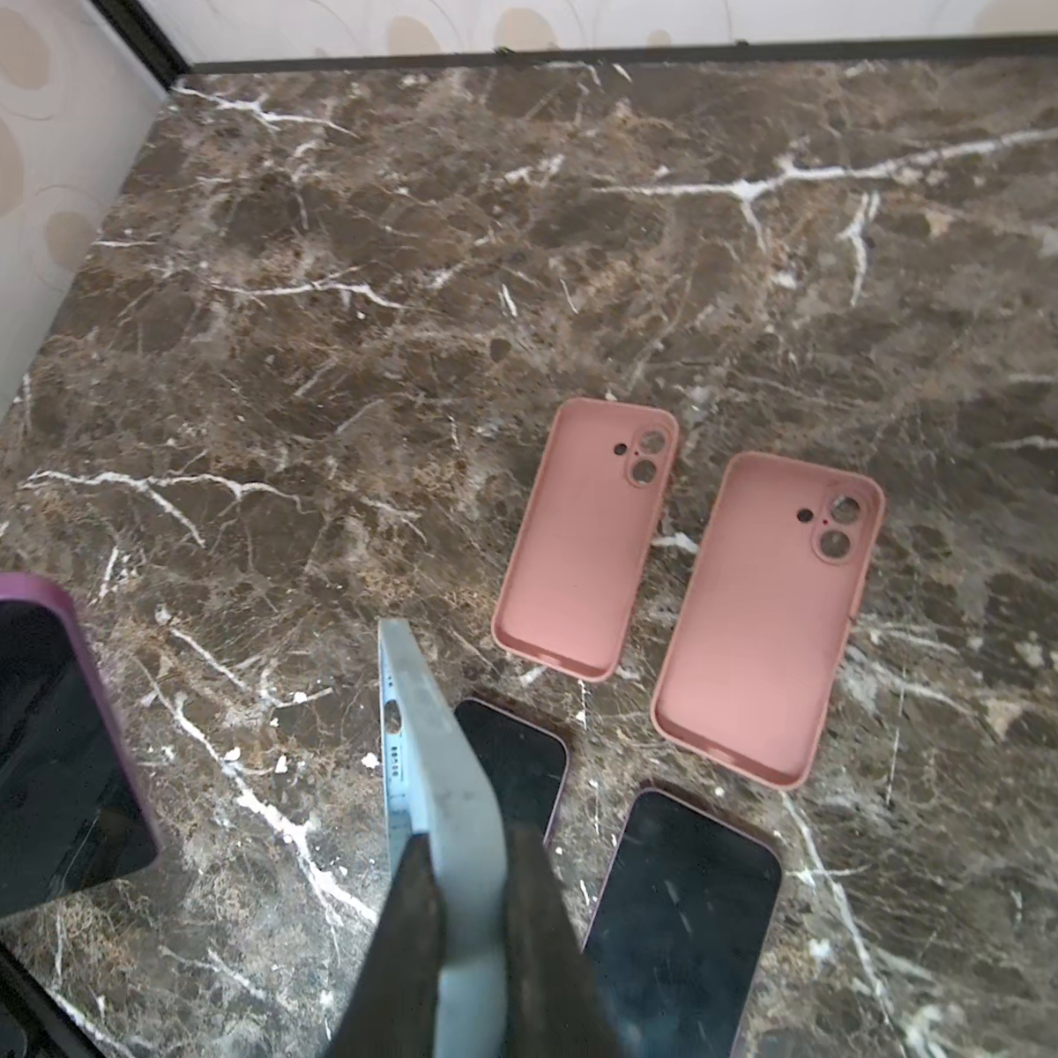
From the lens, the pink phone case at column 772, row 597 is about 30.2 cm away.
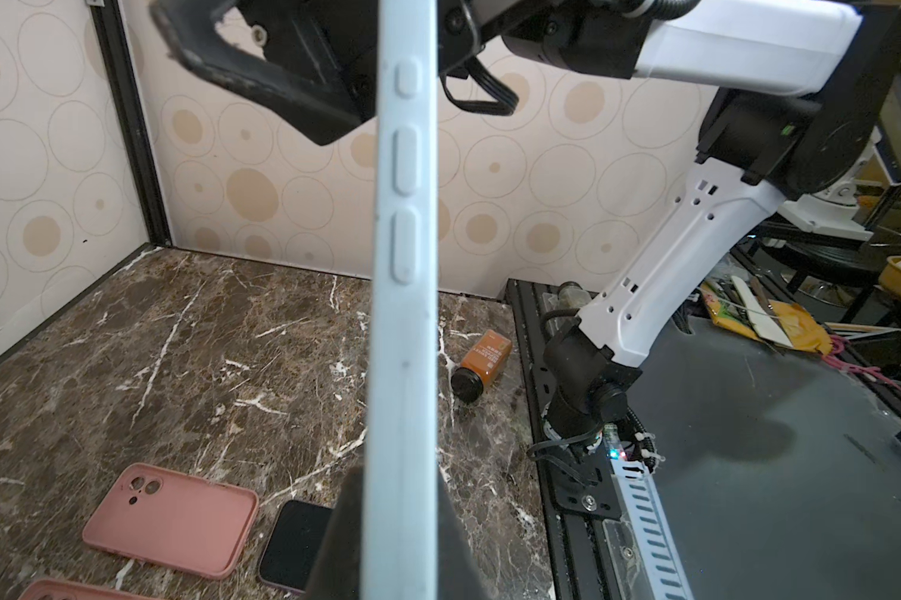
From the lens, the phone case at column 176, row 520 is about 39.5 cm away.
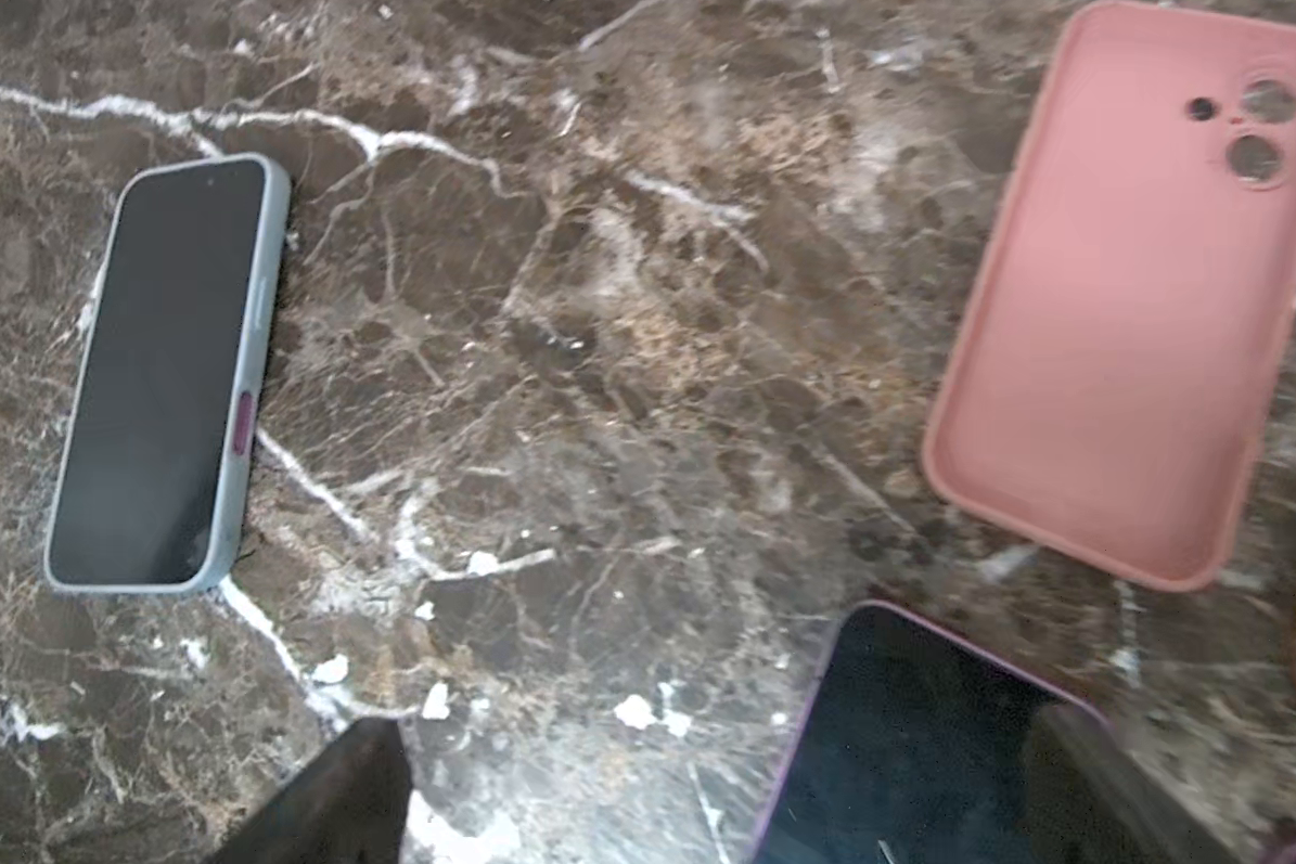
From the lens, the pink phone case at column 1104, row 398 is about 19.8 cm away.
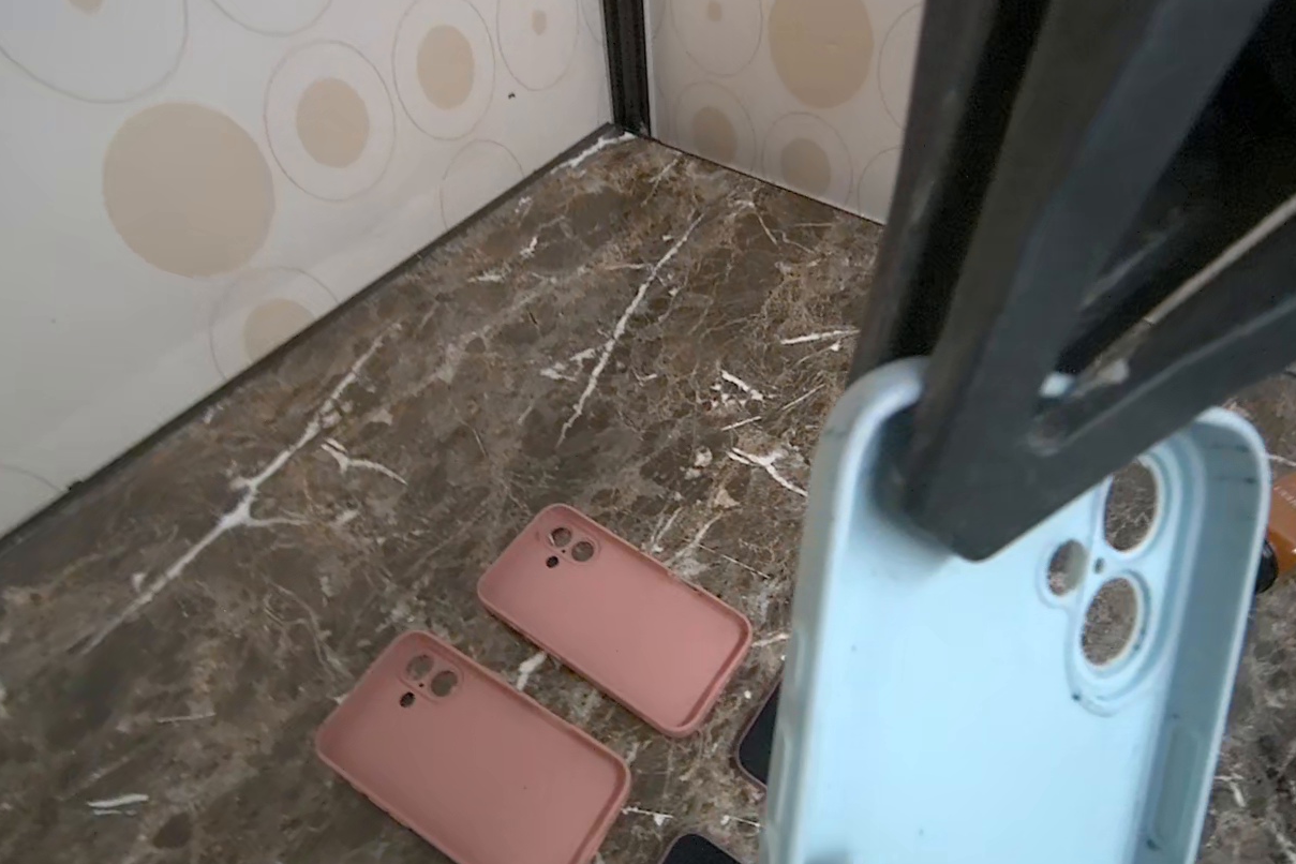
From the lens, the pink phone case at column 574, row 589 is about 41.6 cm away.
